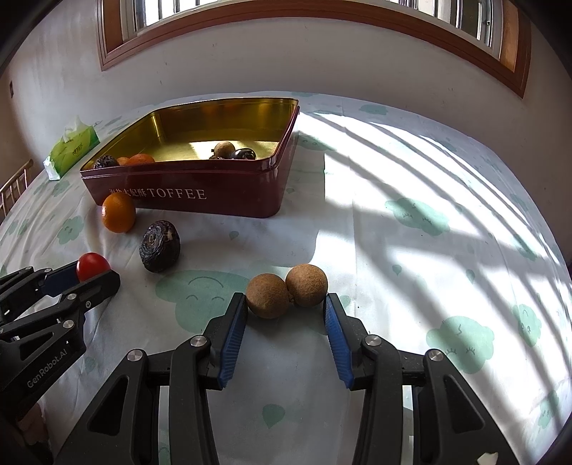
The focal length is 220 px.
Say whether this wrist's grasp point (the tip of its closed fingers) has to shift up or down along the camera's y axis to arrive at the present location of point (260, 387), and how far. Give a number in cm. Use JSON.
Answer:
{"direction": "down", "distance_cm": 3.9}

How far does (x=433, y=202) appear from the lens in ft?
0.624

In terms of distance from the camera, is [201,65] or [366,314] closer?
[366,314]

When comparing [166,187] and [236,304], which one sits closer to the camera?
[236,304]

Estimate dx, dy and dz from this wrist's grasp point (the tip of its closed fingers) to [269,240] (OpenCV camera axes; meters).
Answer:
(-0.012, -0.038, 0.029)

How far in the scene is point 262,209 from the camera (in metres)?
0.166

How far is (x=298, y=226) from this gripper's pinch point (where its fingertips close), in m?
0.062

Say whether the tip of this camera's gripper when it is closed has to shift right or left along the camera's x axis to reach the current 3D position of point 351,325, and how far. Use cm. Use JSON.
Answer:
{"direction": "right", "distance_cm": 2.8}

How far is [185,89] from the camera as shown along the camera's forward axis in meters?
0.550

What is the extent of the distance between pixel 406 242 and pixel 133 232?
0.768ft

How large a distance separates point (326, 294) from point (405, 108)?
0.632m

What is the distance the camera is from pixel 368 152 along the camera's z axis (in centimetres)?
24.9

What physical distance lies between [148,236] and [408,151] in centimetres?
32.7

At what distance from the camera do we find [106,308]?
0.387 feet

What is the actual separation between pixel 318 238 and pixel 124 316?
0.500 feet

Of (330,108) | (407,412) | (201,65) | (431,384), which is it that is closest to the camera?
(431,384)

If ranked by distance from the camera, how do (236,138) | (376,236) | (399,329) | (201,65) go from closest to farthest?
(399,329) → (376,236) → (236,138) → (201,65)

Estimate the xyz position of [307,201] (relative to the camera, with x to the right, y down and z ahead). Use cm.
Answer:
(1.9, -3.4, 18.5)

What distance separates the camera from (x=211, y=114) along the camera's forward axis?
27.0cm

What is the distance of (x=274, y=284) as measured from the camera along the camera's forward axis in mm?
112

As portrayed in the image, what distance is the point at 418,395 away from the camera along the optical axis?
0.055 meters

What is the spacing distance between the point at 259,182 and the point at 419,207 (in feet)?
0.501

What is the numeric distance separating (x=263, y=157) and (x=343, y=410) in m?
0.240

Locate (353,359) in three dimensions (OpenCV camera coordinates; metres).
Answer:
(0.025, 0.042, 0.068)

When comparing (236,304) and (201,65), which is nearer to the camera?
(236,304)

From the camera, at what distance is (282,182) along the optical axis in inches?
6.92

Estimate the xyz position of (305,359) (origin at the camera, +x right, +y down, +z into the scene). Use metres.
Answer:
(0.012, 0.063, 0.107)
